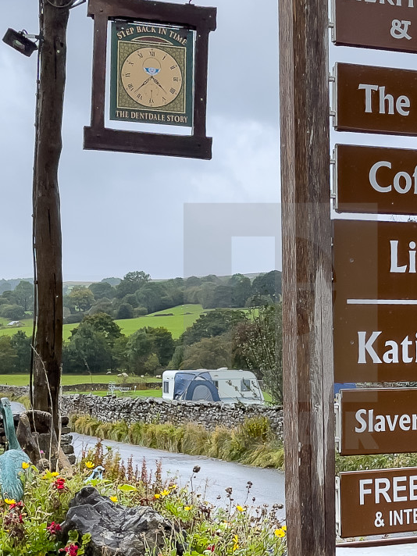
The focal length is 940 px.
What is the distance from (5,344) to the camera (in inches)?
1532

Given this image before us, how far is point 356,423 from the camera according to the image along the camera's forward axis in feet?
9.74

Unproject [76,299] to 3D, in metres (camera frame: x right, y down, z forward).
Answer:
(-4.88, 0.80, 35.23)

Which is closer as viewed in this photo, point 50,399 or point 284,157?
point 284,157

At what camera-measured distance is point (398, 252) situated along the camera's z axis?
3.08 m

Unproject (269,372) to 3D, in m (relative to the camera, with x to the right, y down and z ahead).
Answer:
(1.23, 1.89, 18.74)

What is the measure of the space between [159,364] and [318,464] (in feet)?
94.2

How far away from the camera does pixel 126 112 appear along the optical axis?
7.00 m

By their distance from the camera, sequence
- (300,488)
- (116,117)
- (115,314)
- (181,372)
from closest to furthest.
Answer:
(300,488), (116,117), (181,372), (115,314)

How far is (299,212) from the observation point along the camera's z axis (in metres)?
2.97

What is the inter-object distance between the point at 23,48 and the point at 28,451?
345cm

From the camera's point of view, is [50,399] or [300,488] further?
[50,399]

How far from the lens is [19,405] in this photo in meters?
11.2

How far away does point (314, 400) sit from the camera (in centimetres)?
295

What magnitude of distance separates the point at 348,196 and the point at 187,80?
4.35 meters

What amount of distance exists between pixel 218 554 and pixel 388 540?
1.35 metres

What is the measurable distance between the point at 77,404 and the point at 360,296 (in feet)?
80.0

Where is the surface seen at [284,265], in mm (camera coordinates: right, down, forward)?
(248, -42, 3032)

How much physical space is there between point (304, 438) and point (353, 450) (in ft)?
0.55

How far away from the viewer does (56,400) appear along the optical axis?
27.2 feet

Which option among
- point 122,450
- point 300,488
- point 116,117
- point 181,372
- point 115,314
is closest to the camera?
point 300,488

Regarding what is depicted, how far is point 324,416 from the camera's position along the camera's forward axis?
2.96 m

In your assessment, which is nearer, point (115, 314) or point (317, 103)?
point (317, 103)
